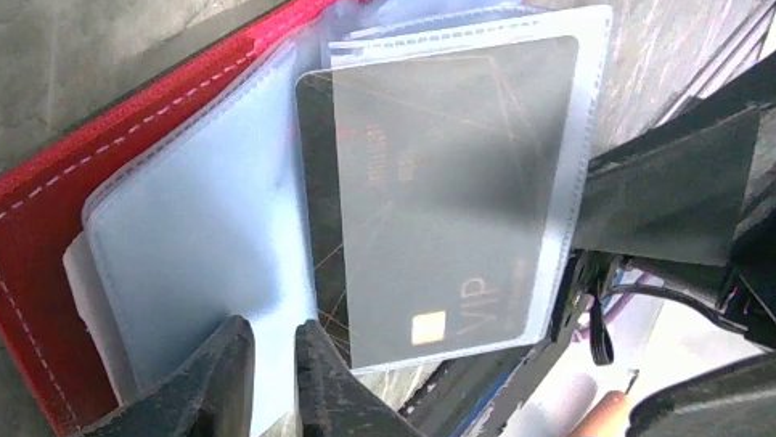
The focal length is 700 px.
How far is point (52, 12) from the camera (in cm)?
9.4
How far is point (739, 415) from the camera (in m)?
0.121
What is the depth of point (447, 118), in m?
0.136
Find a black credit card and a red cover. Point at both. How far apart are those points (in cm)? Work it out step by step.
Black credit card: pixel (431, 130), depth ≈ 13.8 cm
Red cover: pixel (15, 224), depth ≈ 9.8 cm
Difference across the image ≈ 6.9 cm
Depth difference = 13.8 - 9.8 = 4.0 cm
Straight-line distance = sqrt(difference across the image^2 + depth difference^2) = sqrt(6.9^2 + 4.0^2) = 8.0 cm
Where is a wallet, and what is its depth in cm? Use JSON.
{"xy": [77, 196], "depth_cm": 10.4}
